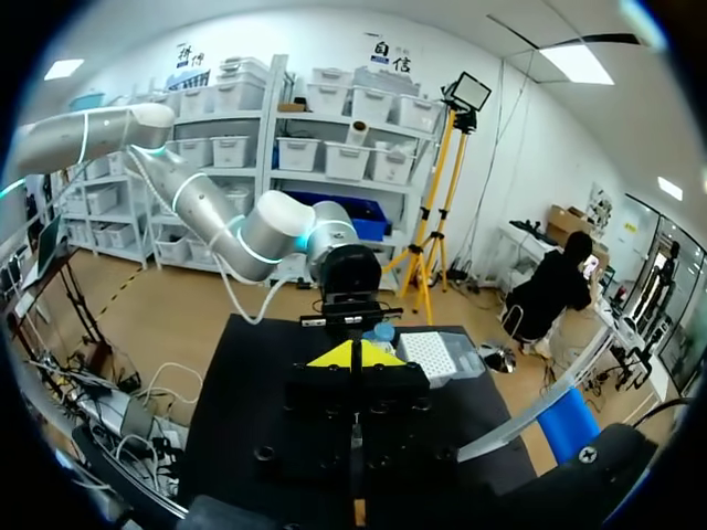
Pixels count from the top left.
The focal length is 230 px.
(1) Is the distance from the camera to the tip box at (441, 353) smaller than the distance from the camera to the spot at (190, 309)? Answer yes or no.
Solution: Yes
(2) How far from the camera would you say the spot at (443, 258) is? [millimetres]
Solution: Approximately 1997 millimetres.
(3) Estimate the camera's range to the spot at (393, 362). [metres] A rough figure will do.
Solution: About 0.08 metres from the camera.
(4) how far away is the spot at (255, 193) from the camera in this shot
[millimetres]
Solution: It's 1493 millimetres away.
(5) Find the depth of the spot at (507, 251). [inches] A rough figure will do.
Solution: 95 inches or so.
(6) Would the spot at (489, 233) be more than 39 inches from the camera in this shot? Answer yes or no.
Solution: Yes
